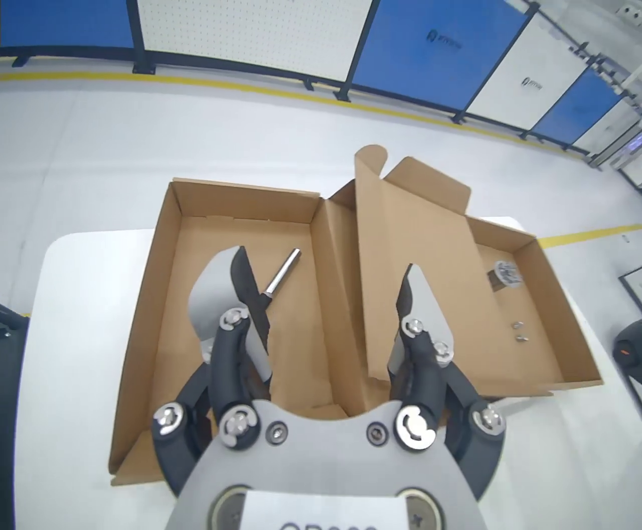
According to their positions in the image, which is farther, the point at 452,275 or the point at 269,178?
the point at 269,178

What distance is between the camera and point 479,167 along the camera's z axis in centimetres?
209.7

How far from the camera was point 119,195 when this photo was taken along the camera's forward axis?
103.8 centimetres

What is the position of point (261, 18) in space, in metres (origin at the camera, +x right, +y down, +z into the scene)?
(-0.316, -1.507, 1.357)

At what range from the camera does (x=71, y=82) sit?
4.226 ft

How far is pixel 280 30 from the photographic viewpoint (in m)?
1.439

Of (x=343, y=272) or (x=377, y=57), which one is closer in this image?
(x=343, y=272)

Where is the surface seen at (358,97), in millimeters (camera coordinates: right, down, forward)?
(400, -1495, 2065)

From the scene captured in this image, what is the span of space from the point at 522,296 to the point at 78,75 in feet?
7.997

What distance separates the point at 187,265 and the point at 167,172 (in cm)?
110.3

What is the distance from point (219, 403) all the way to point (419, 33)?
8.023 ft

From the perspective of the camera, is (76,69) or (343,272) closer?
(343,272)

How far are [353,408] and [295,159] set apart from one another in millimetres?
1464

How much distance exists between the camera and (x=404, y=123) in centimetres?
208.4

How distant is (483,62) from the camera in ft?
6.185

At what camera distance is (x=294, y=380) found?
30.8 cm

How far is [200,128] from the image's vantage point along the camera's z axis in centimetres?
137.9

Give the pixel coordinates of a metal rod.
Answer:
[282,273]
